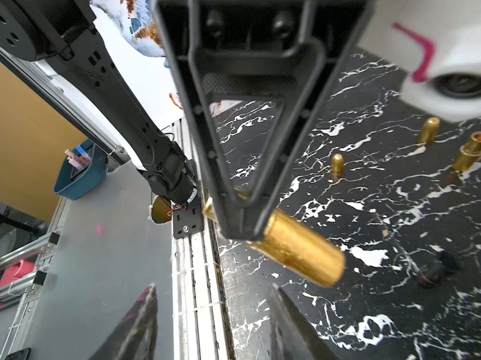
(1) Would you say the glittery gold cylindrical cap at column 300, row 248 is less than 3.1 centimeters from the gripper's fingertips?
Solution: Nope
